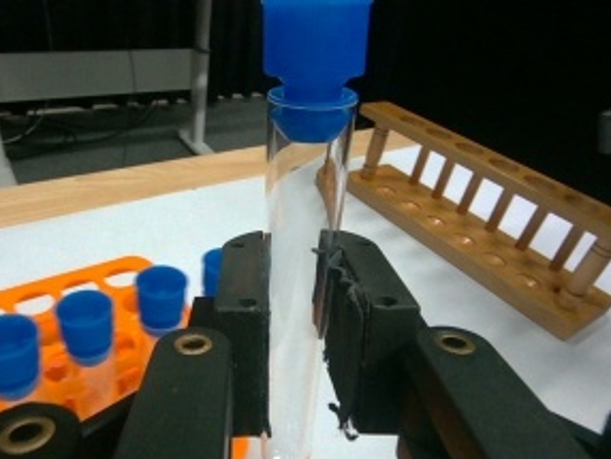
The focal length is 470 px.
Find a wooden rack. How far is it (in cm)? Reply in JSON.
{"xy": [552, 293], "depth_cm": 34.5}
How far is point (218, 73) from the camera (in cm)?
231.4
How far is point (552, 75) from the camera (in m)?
1.006
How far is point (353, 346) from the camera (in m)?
0.079
